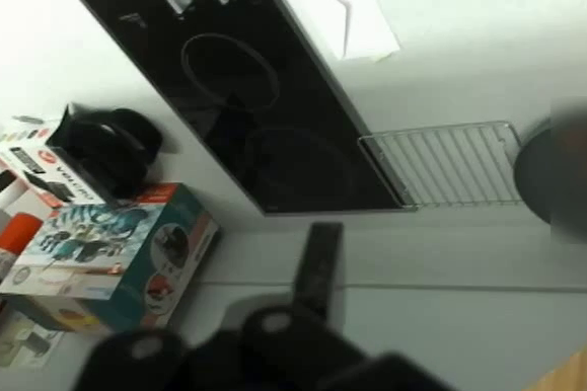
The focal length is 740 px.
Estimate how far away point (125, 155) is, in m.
1.25
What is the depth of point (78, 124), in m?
1.24
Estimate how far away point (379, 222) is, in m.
1.23
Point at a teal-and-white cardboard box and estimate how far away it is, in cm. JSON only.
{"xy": [109, 261], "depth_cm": 124.7}
